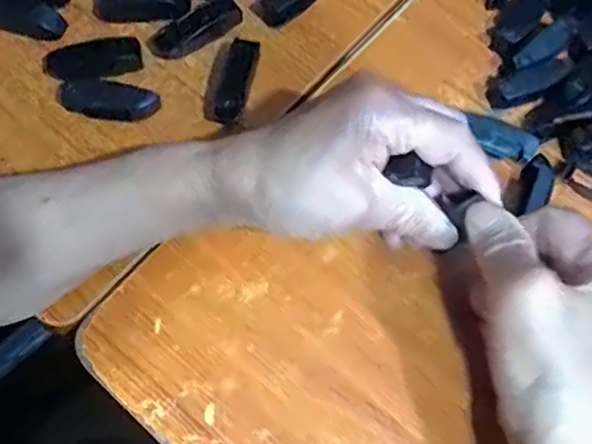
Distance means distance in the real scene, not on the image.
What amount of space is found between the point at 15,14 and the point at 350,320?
0.28 metres

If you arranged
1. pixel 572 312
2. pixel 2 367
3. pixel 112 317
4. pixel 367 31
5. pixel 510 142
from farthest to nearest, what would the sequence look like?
pixel 2 367 > pixel 367 31 > pixel 510 142 > pixel 112 317 > pixel 572 312

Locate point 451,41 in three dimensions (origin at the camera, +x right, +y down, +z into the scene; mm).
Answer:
(94, -110, 403)

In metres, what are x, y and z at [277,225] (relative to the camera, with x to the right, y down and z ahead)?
(-0.009, 0.002, 0.293)

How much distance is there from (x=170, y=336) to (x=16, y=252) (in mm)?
87

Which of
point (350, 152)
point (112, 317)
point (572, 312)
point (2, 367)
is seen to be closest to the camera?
point (572, 312)

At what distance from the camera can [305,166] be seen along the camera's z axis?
289mm

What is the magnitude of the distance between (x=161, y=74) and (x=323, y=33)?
4.10 inches

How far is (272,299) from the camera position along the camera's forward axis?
331mm

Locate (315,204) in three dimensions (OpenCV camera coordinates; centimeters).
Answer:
(0.8, -0.8, 28.8)

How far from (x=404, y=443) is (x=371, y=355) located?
45 millimetres

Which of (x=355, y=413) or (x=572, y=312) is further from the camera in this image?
(x=355, y=413)

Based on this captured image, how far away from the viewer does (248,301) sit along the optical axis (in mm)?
329

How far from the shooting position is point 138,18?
1.296 ft

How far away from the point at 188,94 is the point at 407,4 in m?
0.15

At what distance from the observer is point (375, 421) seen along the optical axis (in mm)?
312

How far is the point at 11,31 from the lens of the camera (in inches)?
15.22

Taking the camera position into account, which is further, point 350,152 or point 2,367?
point 2,367

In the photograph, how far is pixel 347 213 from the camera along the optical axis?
28.9 cm

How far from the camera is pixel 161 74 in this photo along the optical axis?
38.1 centimetres

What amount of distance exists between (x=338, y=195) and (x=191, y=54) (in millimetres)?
159

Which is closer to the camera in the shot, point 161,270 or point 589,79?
point 161,270

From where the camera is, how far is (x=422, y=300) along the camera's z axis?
33.7 cm
